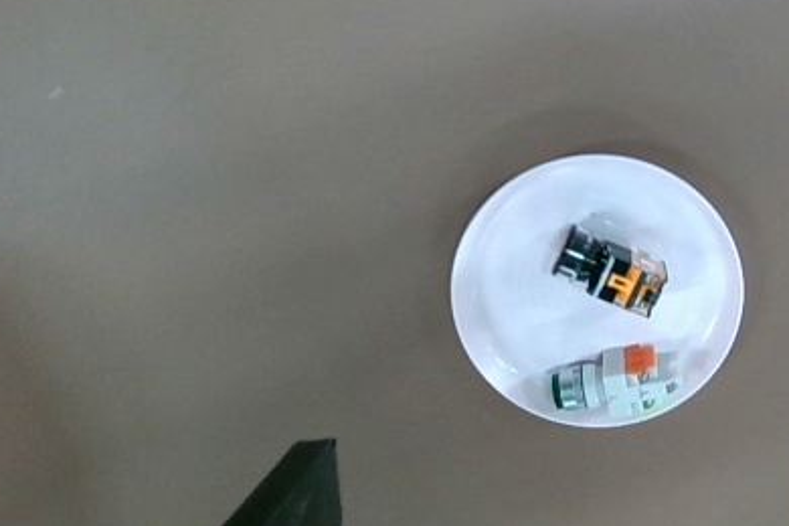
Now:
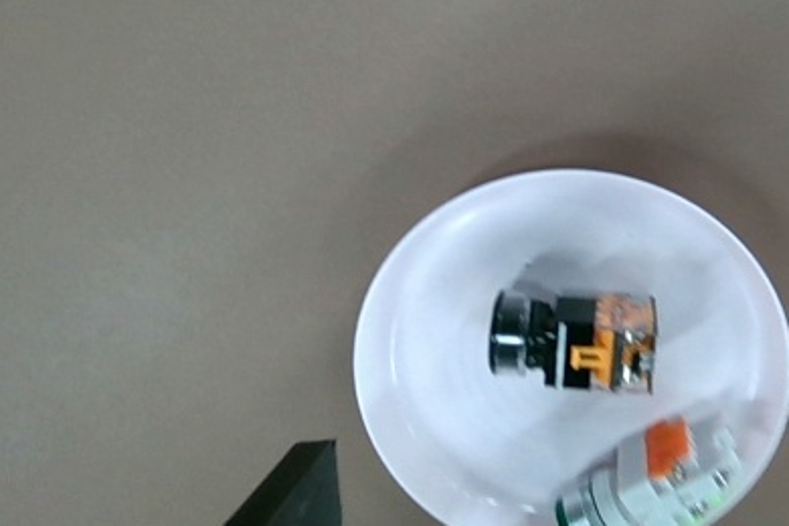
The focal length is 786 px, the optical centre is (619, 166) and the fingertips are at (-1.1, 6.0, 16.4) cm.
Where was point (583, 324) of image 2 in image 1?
[624, 261]
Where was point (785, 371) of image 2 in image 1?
[730, 335]
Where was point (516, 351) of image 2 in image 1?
[576, 264]
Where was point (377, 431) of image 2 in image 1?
[455, 291]
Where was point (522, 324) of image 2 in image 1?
[585, 249]
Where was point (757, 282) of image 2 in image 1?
[733, 271]
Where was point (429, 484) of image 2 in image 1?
[473, 338]
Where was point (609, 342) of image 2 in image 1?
[636, 277]
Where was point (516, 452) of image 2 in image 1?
[533, 335]
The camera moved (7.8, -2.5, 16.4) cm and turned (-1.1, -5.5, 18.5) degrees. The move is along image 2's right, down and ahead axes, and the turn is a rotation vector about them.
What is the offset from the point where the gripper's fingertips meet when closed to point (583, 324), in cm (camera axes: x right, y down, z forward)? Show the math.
Same point in image 1: (624, 261)
Lens distortion: small
With the camera's turn undone = (624, 261) rotated by (1.1, 5.5, -18.5) degrees = (726, 228)
Shift in x = 726 − 583 = 143 px
Pixels from centre = 726 − 619 = 107 px
Depth = (focal length × move right − pixels from centre × move ahead) ÷ shift = (786 × 7.8 − 107 × 16.4) ÷ 143 = (6130.8 − 1754.8) ÷ 143 = 4376 ÷ 143 = 30.6 cm
Right of the camera = (x − centre x) × depth ÷ focal length = (583 − 619) × 30.6 ÷ 786 = -1.4 cm
Down from the camera = (y − centre y) × depth ÷ focal length = (324 − 166) × 30.6 ÷ 786 = 6.2 cm
Offset = (right, down, depth) − fingertips = (-1.4, 6.2, 30.6) − (-1.1, 6.0, 16.4) = (-0.3, 0.2, 14.2) cm
Would the fingertips close on that exact spot? no
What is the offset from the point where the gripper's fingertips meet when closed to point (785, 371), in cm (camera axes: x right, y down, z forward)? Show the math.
Same point in image 1: (730, 335)
Lens distortion: small
With the camera's turn undone = (730, 335) rotated by (1.1, 5.5, -18.5) degrees = (853, 266)
Shift in y = 266 − 371 = -105 px
Pixels from centre = 266 − 166 = 100 px
Depth = (focal length × move down − pixels from centre × move ahead) ÷ shift = (786 × (-2.5) − 100 × 16.4) ÷ (-105) = (-1965 − 1640) ÷ (-105) = -3605 ÷ (-105) = 34.3 cm
Right of the camera = (x − centre x) × depth ÷ focal length = (785 − 619) × 34.3 ÷ 786 = 7.2 cm
Down from the camera = (y − centre y) × depth ÷ focal length = (371 − 166) × 34.3 ÷ 786 = 8.9 cm
Offset = (right, down, depth) − fingertips = (7.2, 8.9, 34.3) − (-1.1, 6.0, 16.4) = (8.3, 2.9, 17.9) cm
Would the fingertips close on that exact spot? no
